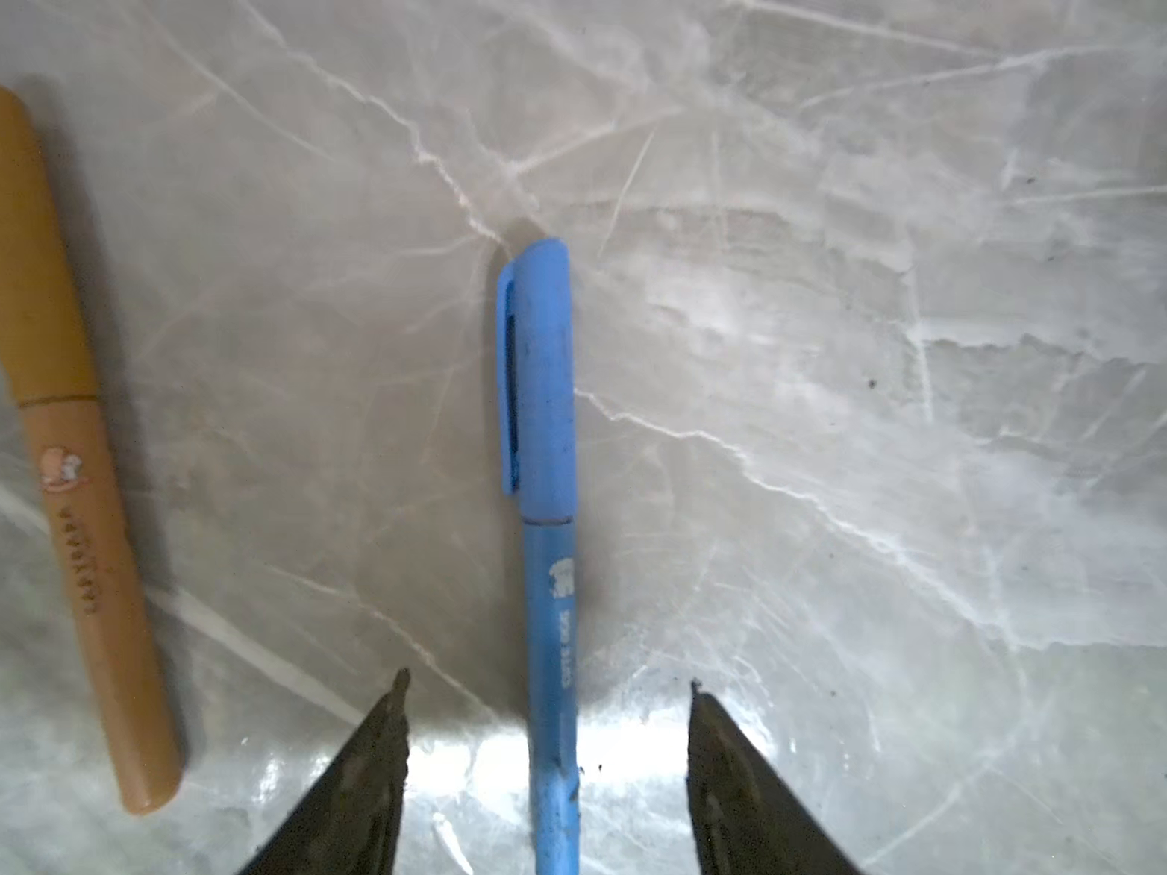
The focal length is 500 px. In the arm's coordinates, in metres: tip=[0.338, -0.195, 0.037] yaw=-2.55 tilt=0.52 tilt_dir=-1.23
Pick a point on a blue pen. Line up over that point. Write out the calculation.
Blue pen: pixel (549, 621)
Going straight down, the gripper lands at: (530, 688)
Gap right in the image ≈ 0.004 m
Gap up in the image ≈ 0.014 m
Image right, in the arm's axes = (cos(yaw), sin(yaw)) = (cos(-2.55), sin(-2.55)) = (-0.830, -0.558)
Image up, in the arm's axes = (-sin(yaw), cos(yaw)) = (0.558, -0.830)
Move = gap right × image right + gap up × image up = 0.004 × (-0.830, -0.558) + 0.014 × (0.558, -0.830) = (0.004, -0.014) m
Target = tip + move = (0.338, -0.195) + (0.004, -0.014) = (0.342, -0.209) m
Length of the move = √(0.004² + (-0.014)²) = 0.015 m
Lined up to begin with (within 0.02 m)? 0.015 < 0.02, so yes
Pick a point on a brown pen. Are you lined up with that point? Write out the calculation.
Brown pen: pixel (100, 589)
Going straight down, the gripper lands at: (530, 688)
Gap right in the image ≈ -0.086 m
Gap up in the image ≈ 0.024 m
Image right, in the arm's axes = (cos(yaw), sin(yaw)) = (cos(-2.55), sin(-2.55)) = (-0.830, -0.558)
Image up, in the arm's axes = (-sin(yaw), cos(yaw)) = (0.558, -0.830)
Move = gap right × image right + gap up × image up = -0.086 × (-0.830, -0.558) + 0.024 × (0.558, -0.830) = (0.085, 0.028) m
Target = tip + move = (0.338, -0.195) + (0.085, 0.028) = (0.423, -0.167) m
Length of the move = √(0.085² + 0.028²) = 0.089 m
Lined up (within 0.02 m)? 0.089 ≥ 0.02, so no
